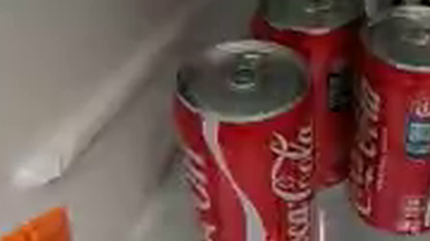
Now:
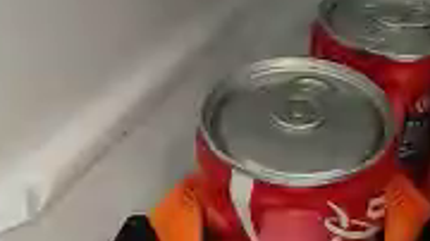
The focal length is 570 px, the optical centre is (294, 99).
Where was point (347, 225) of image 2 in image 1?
[286, 148]
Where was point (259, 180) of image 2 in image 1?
[221, 122]
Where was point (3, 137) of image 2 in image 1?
[35, 117]
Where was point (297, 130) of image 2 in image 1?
[244, 88]
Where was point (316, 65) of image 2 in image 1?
[252, 45]
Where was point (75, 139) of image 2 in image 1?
[83, 118]
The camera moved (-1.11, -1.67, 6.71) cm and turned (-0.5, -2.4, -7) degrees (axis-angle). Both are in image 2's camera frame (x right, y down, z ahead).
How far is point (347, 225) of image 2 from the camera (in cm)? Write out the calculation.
Same point in image 1: (286, 148)
Lens distortion: small
Corrected for the turn = (286, 148) rotated by (0.5, 2.4, 7) degrees = (304, 143)
Disparity in y = 143 − 225 = -82 px
Pixels from centre = 143 − 99 = 44 px
Depth = (focal length × move down − pixels from centre × move ahead) / disparity = (570 × (-1.67) − 44 × 6.71) / (-82) = (-951.9 − 295.24) / (-82) = -1247.14 / (-82) = 15.2 cm
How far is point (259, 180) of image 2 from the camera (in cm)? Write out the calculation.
Same point in image 1: (221, 122)
Lens distortion: small
Corrected for the turn = (221, 122) rotated by (0.5, 2.4, 7) degrees = (243, 109)
Disparity in y = 109 − 180 = -71 px
Pixels from centre = 109 − 99 = 10 px
Depth = (focal length × move down − pixels from centre × move ahead) / disparity = (570 × (-1.67) − 10 × 6.71) / (-71) = (-951.9 − 67.1) / (-71) = -1019 / (-71) = 14.4 cm
